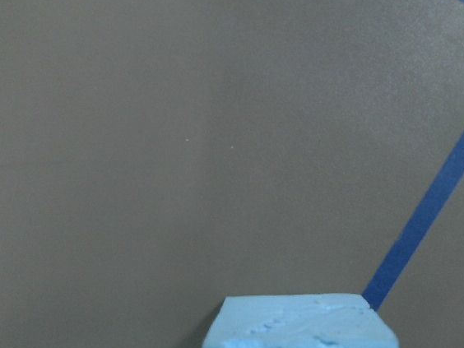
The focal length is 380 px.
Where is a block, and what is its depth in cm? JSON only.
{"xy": [297, 339], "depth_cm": 12.3}
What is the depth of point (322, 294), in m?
0.178
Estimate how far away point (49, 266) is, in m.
0.181
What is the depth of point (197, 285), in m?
0.179
